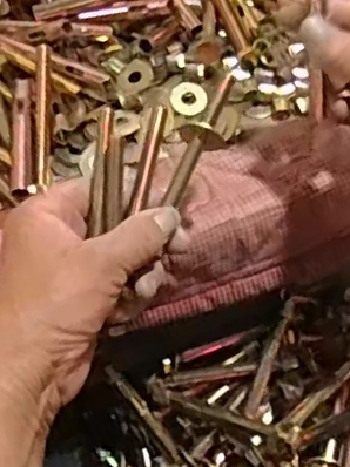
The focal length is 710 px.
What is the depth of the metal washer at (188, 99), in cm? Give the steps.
Opposite edges: (169, 99), (208, 99)
Real size ≈ 2.6 cm
Apparent size = 208 − 169 = 39 px
Distance from the camera = focal length × real size ÷ apparent size = 710 × 2.6 ÷ 39 = 47.3 cm
